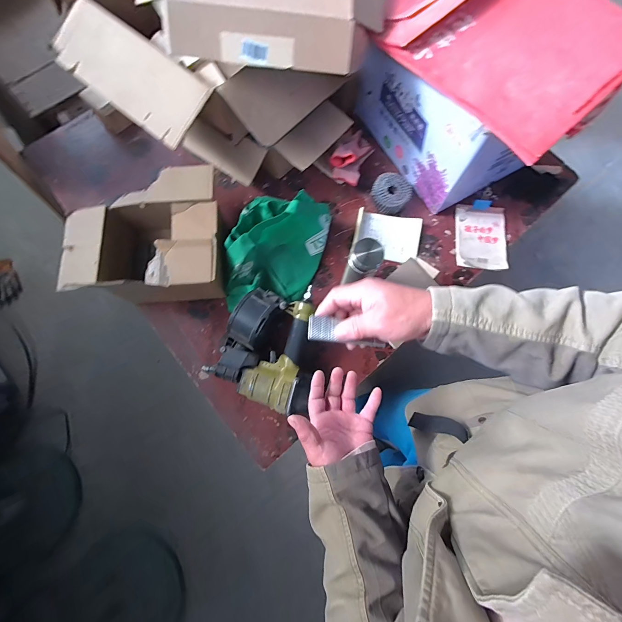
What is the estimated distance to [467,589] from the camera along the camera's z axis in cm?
21.0

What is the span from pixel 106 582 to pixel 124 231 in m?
1.227

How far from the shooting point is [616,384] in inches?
8.49

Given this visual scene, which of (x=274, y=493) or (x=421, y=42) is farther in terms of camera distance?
(x=274, y=493)

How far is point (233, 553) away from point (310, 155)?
1.579m

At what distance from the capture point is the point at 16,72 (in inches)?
41.98

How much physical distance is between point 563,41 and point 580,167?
4.822 ft

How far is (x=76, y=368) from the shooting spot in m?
1.371

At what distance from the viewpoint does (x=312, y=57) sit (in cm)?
59.1

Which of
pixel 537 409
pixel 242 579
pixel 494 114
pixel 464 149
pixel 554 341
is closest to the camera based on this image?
pixel 537 409

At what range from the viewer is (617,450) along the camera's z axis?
0.195 meters

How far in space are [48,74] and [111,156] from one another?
0.505 meters

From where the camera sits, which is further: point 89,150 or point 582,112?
point 89,150

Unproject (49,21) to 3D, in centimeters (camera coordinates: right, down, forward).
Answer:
(-98.3, -108.7, 114.7)

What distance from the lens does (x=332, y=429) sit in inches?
17.51

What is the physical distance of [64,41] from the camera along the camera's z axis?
2.292 ft

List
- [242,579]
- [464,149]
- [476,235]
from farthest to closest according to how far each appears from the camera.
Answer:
[242,579]
[476,235]
[464,149]

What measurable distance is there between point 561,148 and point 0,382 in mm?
3002

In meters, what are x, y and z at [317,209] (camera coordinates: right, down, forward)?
(0.015, -0.250, 0.746)

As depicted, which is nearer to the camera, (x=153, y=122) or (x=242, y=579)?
(x=153, y=122)

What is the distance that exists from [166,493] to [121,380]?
547 mm

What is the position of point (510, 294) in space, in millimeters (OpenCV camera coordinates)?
(220, -18, 333)

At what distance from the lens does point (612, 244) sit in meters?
1.633
